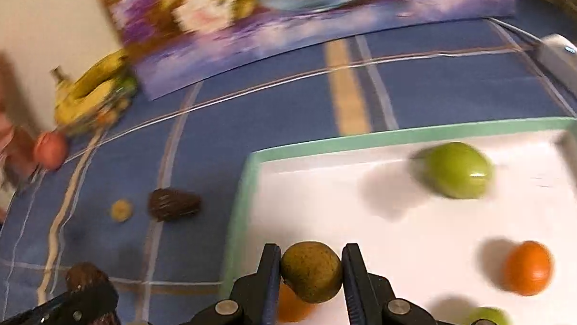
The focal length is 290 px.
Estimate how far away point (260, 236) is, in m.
0.22
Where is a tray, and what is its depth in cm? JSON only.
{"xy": [334, 192], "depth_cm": 22.8}
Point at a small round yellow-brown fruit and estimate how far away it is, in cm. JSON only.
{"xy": [310, 267], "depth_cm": 10.3}
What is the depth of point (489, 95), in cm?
23.9
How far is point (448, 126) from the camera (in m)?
0.20
